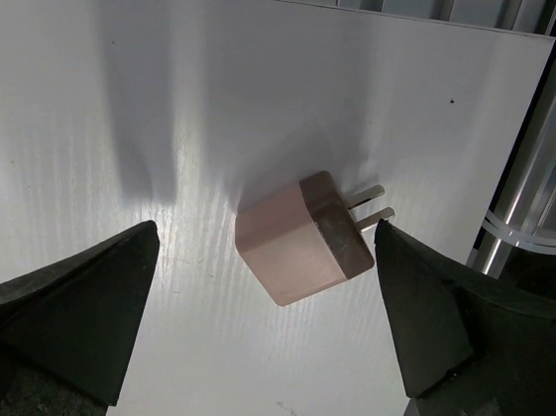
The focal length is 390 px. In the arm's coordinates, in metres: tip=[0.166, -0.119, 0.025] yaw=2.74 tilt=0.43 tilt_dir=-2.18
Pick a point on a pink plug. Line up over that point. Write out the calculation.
Pink plug: pixel (295, 246)
Going straight down, the gripper lands at: (264, 232)
Offset right in the picture ≈ 0.011 m
Offset up in the picture ≈ -0.004 m
Picture right, in the arm's axes = (cos(yaw), sin(yaw)) = (cos(2.74), sin(2.74)) = (-0.920, 0.391)
Picture up, in the arm's axes = (-sin(yaw), cos(yaw)) = (-0.391, -0.920)
Move = offset right * picture right + offset up * picture up = 0.011 * (-0.920, 0.391) + (-0.004) * (-0.391, -0.920) = (-0.009, 0.008) m
Target = tip + move = (0.166, -0.119) + (-0.009, 0.008) = (0.157, -0.111) m
Length of the move = sqrt((-0.009)^2 + 0.008^2) = 0.012 m
Lined up to begin with (within 0.02 m)? 0.012 < 0.02, so yes
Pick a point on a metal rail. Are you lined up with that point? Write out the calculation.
Metal rail: pixel (526, 166)
Going straight down, the gripper lands at: (264, 232)
Offset right in the picture ≈ 0.121 m
Offset up in the picture ≈ 0.012 m
Picture right, in the arm's axes = (cos(yaw), sin(yaw)) = (cos(2.74), sin(2.74)) = (-0.920, 0.391)
Picture up, in the arm's axes = (-sin(yaw), cos(yaw)) = (-0.391, -0.920)
Move = offset right * picture right + offset up * picture up = 0.121 * (-0.920, 0.391) + 0.012 * (-0.391, -0.920) = (-0.116, 0.036) m
Target = tip + move = (0.166, -0.119) + (-0.116, 0.036) = (0.050, -0.083) m
Length of the move = sqrt((-0.116)^2 + 0.036^2) = 0.121 m
Lined up (within 0.02 m)? 0.121 >= 0.02, so no
